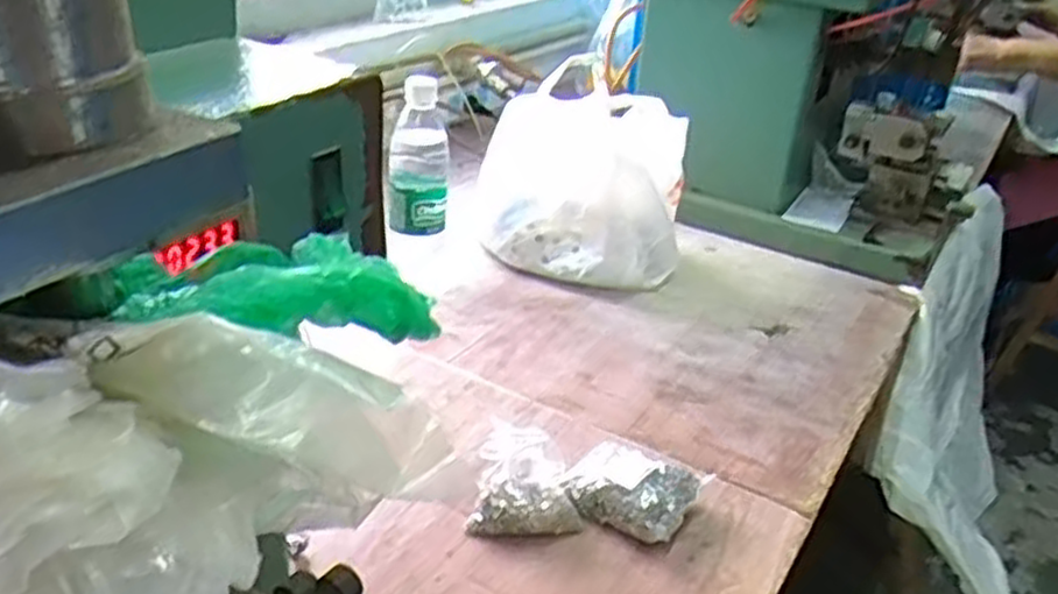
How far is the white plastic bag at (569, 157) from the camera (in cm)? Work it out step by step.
Endpoints: (588, 52), (587, 286)
Real size ≈ 25.9 cm
Apparent size = √((588 - 587)² + (286 - 52)²) = 234 px
Focal length ≈ 890 px
Distance = focal length × real size / apparent size = 890 × 25.9 / 234 = 98.5 cm
